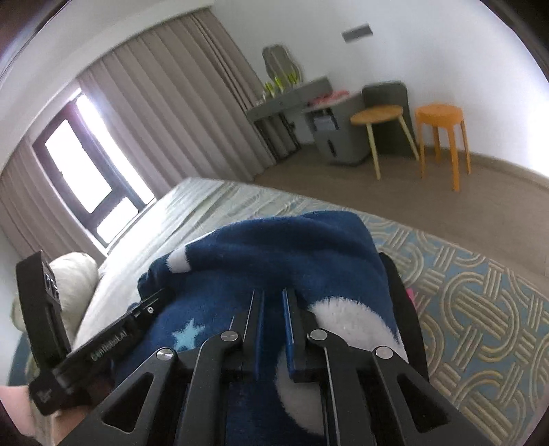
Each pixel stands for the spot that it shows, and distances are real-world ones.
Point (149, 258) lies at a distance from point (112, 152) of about 1.6 m.
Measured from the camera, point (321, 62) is 1.3 m away.
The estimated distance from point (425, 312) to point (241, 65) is 2.6 m.
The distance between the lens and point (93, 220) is 1.4 m.
